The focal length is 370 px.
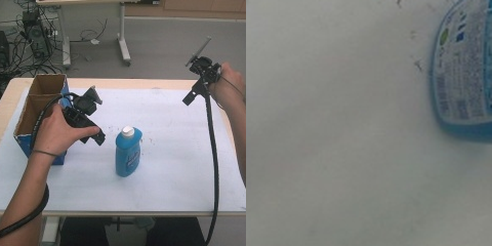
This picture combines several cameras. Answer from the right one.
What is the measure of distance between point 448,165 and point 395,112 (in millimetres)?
50

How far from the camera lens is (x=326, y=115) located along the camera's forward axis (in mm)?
233

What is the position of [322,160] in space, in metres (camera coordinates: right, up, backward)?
(-0.030, -0.024, -0.233)

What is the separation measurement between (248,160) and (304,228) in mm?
56

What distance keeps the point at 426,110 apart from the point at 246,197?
129 millimetres

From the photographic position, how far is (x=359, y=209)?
0.24 meters

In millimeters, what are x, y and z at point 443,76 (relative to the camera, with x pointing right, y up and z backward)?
(42, 27, -220)

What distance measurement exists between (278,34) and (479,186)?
163 millimetres

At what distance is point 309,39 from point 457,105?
0.10 m

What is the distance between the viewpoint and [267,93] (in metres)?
0.23

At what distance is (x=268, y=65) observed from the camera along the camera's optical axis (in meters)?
0.23

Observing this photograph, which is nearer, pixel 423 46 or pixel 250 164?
pixel 250 164

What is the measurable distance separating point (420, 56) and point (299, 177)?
0.11 metres

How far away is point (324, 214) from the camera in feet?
0.76

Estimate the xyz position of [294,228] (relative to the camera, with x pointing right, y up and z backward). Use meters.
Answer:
(-0.048, -0.068, -0.229)

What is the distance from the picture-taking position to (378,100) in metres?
0.24

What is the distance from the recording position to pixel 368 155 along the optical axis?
9.38 inches

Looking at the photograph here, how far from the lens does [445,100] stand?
0.728 feet

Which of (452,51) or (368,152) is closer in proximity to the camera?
(452,51)

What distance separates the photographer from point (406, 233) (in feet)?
0.80

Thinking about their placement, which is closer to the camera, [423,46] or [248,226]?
[248,226]
